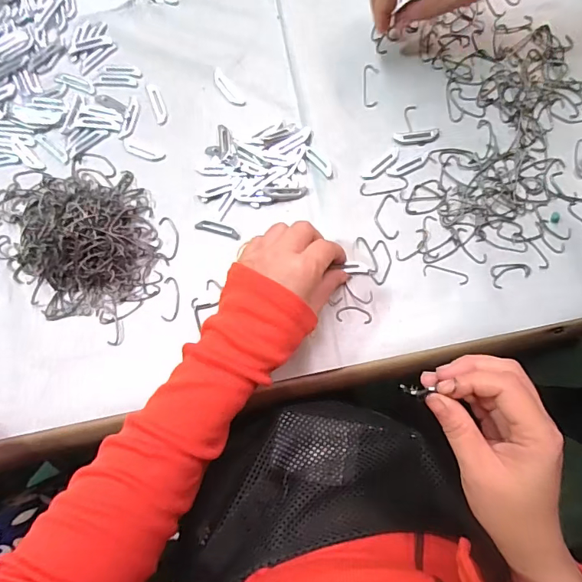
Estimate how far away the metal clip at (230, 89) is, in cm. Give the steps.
Endpoints: (213, 71), (245, 105)
Physical size: about 4.3 cm
Size in the image = sqrt((245 - 213)^2 + (105 - 71)^2) = 47 px
Focal length: about 440 px
Depth = focal length * physical size / size in the image = 440 * 4.3 / 47 = 40.3 cm
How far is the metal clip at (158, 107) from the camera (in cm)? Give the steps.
Endpoints: (151, 84), (164, 124)
Physical size: about 4.0 cm
Size in the image = sqrt((164 - 151)^2 + (124 - 84)^2) = 42 px
Depth = focal length * physical size / size in the image = 440 * 4.0 / 42 = 41.9 cm
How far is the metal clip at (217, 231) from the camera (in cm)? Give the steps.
Endpoints: (195, 225), (240, 237)
Physical size: about 4.3 cm
Size in the image = sqrt((240 - 195)^2 + (237 - 225)^2) = 47 px
Depth = focal length * physical size / size in the image = 440 * 4.3 / 47 = 40.3 cm
